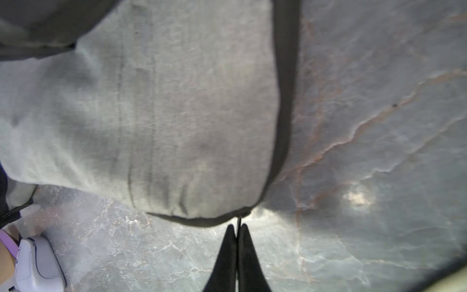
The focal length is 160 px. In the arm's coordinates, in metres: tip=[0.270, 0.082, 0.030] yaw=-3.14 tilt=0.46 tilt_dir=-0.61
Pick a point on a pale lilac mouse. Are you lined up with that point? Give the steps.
Pale lilac mouse: at (37, 265)
Spot straight below the gripper: (245, 215)
Offset right in the image ≈ -0.335 m
Offset up in the image ≈ -0.159 m
Image right, in the arm's axes = (cos(yaw), sin(yaw)) = (cos(-3.14), sin(-3.14)) = (-1.000, -0.002)
Image up, in the arm's axes = (-sin(yaw), cos(yaw)) = (0.002, -1.000)
Move = offset right × image right + offset up × image up = -0.335 × (-1.000, -0.002) + (-0.159) × (0.002, -1.000) = (0.335, 0.160) m
Goal = tip + move = (0.270, 0.082) + (0.335, 0.160) = (0.605, 0.242) m
Length of the move = √(0.335² + 0.160²) = 0.371 m
Lined up (within 0.02 m)? 0.371 ≥ 0.02, so no
